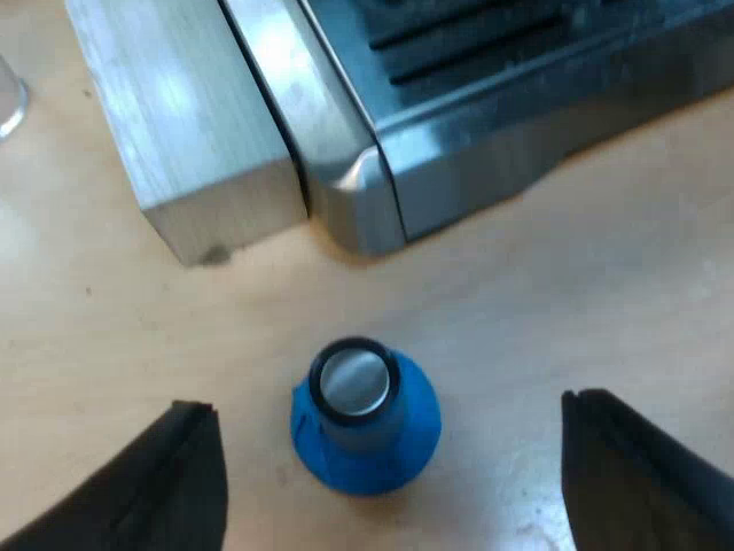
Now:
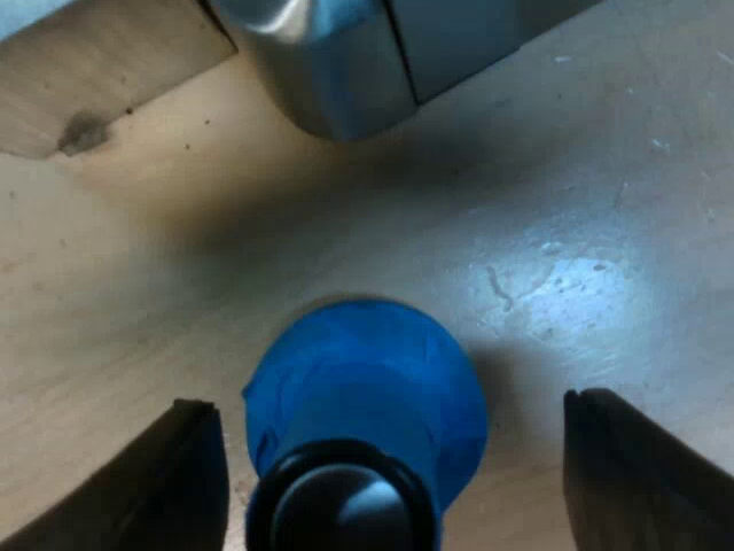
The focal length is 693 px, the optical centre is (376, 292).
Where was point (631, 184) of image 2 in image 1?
[527, 298]
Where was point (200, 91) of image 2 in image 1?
[284, 239]
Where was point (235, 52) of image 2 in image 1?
[307, 217]
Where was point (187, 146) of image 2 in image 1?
[273, 267]
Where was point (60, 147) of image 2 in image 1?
[201, 261]
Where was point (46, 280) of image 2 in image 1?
[178, 338]
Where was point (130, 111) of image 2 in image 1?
[243, 246]
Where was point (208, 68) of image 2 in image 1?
[290, 227]
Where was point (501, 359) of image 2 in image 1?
[453, 397]
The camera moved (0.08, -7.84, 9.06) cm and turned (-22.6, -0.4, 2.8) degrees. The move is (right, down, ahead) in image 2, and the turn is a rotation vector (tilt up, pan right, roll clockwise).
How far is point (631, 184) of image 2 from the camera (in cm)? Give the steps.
Same point in image 1: (527, 298)
Lens distortion: small
Without the rotation = (527, 298) rotated by (22.6, 0.4, -2.8) degrees = (538, 2)
Disparity in y = 2 - 184 = -182 px
Pixels from centre = 2 - 292 = -290 px
Depth = (focal length * move down - pixels from centre * move ahead) / disparity = (693 * (-7.84) - (-290) * 9.06) / (-182) = (-5433.12 - (-2627.4)) / (-182) = -2805.72 / (-182) = 15.4 cm
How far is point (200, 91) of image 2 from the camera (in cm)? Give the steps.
Same point in image 1: (284, 239)
Lens distortion: small
Without the rotation = (284, 239) rotated by (22.6, 0.4, -2.8) degrees = (268, -55)
Disparity in y = -55 - 91 = -146 px
Pixels from centre = -55 - 292 = -347 px
Depth = (focal length * move down - pixels from centre * move ahead) / disparity = (693 * (-7.84) - (-347) * 9.06) / (-146) = (-5433.12 - (-3143.82)) / (-146) = -2289.3 / (-146) = 15.7 cm
